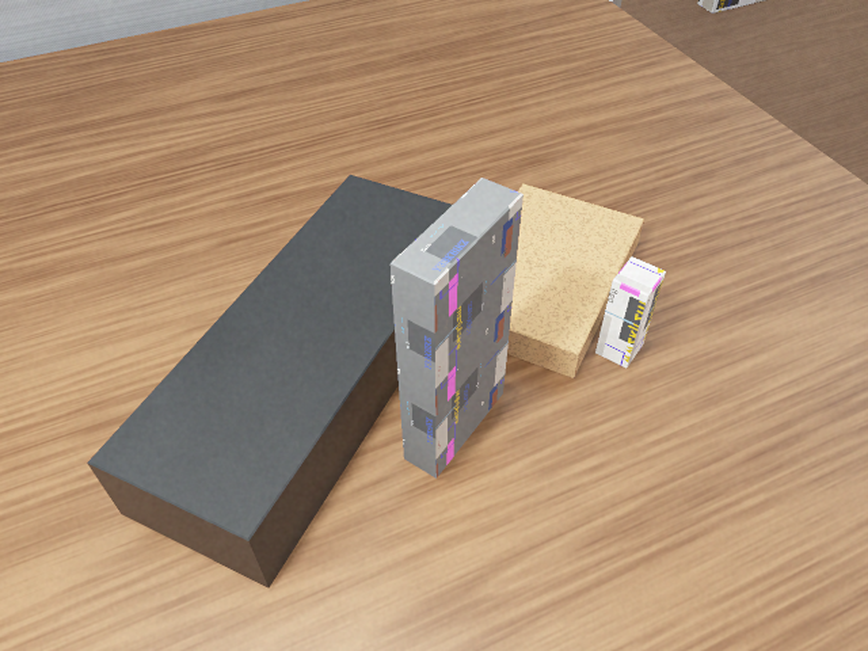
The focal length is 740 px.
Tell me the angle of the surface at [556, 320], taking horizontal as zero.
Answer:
about 0°
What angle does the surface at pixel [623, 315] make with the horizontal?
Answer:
about 90°
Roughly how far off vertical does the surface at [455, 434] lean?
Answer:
about 0°
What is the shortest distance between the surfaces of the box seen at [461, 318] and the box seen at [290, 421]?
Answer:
about 2.6 centimetres
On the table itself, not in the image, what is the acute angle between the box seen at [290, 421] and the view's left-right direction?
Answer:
about 64°
